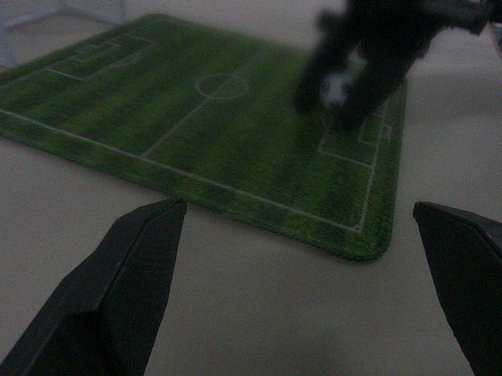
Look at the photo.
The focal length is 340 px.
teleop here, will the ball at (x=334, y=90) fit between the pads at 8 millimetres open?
No.
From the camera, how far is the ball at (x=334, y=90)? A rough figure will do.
Roughly 196 millimetres.
